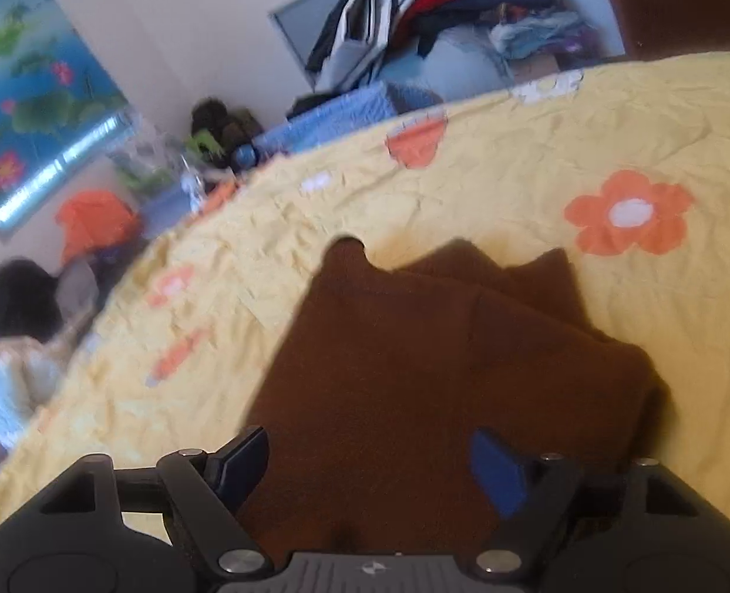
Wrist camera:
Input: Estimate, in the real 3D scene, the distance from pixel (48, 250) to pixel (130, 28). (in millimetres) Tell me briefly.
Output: The distance from pixel (48, 250) to pixel (130, 28) is 1643 millimetres.
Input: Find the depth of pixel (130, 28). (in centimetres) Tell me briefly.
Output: The z-distance from the camera to pixel (130, 28) is 225.6 centimetres.
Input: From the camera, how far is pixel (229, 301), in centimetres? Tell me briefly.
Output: Pixel (229, 301) sits 44.9 centimetres from the camera.
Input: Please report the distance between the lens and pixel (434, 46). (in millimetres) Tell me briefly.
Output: The camera is separated from pixel (434, 46) by 1610 millimetres.
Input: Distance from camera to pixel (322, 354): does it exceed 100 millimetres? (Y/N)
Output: Y.
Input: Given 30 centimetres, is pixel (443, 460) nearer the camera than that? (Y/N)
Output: Y.
